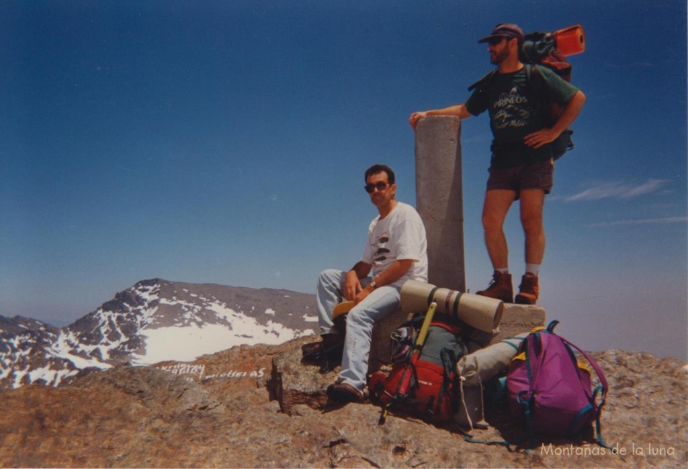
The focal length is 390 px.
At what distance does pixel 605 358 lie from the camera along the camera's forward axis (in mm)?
6574

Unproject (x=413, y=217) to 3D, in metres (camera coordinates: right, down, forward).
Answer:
(0.98, -0.25, 5.52)

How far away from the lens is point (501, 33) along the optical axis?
18.6 ft

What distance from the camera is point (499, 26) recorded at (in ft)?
18.8

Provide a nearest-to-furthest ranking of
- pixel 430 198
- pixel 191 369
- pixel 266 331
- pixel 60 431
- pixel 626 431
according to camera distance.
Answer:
pixel 60 431, pixel 626 431, pixel 430 198, pixel 191 369, pixel 266 331

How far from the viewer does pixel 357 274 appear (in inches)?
243

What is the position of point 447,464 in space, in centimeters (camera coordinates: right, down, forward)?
(97, 216, 370)

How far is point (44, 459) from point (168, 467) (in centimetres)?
91

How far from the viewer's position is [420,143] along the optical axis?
263 inches

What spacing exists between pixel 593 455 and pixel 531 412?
2.24 ft

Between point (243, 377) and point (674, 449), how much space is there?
281 inches

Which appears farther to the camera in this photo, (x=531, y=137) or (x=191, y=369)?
(x=191, y=369)

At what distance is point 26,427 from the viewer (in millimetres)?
3410

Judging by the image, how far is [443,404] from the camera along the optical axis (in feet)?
14.5

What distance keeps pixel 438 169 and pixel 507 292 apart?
7.37ft

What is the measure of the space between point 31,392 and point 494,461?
15.7 feet

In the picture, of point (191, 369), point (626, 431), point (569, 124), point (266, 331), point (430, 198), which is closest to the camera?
point (626, 431)

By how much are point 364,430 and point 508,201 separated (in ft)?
12.7

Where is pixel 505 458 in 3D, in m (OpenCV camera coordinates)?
(1.61, 2.24, 3.93)

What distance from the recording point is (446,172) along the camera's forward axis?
21.5 feet

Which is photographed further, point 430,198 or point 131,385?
point 430,198

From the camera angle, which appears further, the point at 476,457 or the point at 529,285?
the point at 529,285

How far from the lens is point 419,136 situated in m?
6.70
